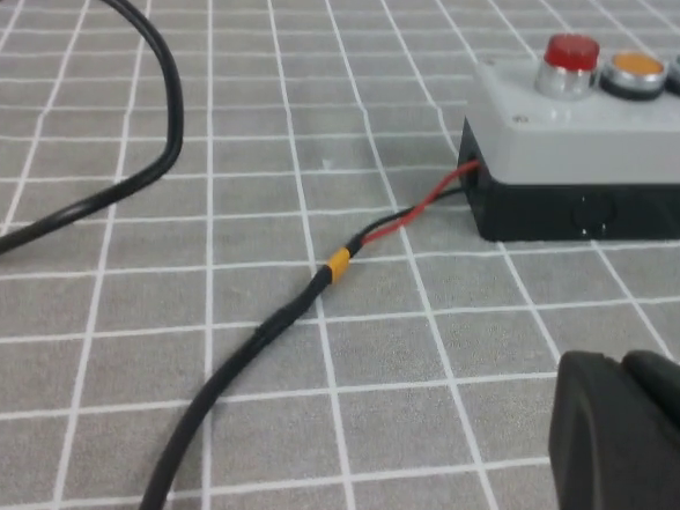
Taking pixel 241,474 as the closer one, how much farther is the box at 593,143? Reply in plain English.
That's about 74mm.
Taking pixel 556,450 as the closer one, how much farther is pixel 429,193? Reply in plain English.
That's about 269mm.
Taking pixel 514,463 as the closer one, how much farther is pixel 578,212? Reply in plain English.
That's about 91mm.
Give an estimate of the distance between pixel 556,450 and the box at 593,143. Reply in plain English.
It comes to 234mm.
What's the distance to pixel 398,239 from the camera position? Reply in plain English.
Somewhere near 352mm.
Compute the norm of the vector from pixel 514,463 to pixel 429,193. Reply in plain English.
It comes to 170mm.
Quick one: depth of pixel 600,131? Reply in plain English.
It's roughly 315mm from the lens.
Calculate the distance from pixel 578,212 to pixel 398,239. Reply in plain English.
About 89mm.
